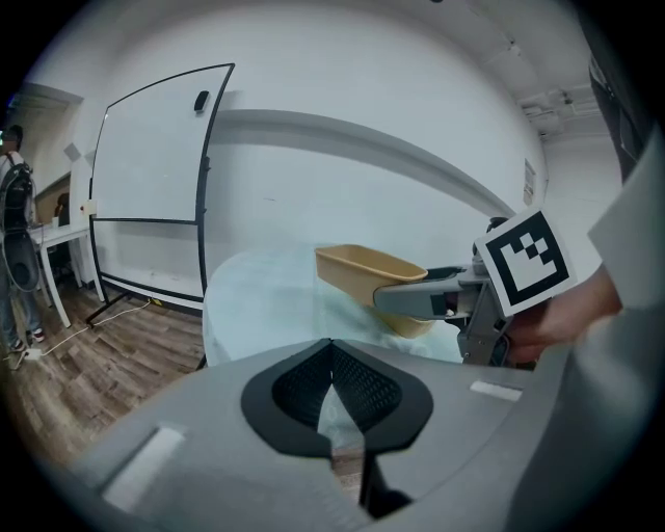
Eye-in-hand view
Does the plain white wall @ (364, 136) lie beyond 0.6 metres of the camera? Yes.
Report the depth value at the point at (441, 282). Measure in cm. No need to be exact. Depth: 13 centimetres.
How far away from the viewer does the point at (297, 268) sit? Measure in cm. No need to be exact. The camera is 53 centimetres from the point at (297, 268).
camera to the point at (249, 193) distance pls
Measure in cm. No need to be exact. Close to 89 centimetres.
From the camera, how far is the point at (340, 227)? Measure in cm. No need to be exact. 104 centimetres from the camera.
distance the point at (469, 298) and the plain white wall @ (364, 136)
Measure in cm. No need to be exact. About 112 centimetres, straight-line.
